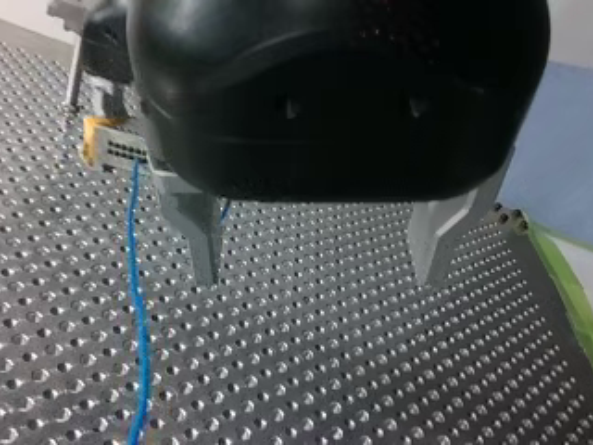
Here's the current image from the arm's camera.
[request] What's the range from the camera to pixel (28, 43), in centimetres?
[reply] ~65.1 cm
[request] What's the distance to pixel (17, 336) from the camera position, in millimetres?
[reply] ~326 mm
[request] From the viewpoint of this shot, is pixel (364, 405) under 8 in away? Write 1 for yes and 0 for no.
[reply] 0
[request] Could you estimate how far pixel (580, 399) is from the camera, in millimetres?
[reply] ~494 mm
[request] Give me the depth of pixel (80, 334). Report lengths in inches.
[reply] ~13.5 in
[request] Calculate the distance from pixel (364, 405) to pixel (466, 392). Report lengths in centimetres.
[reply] ~10.1 cm
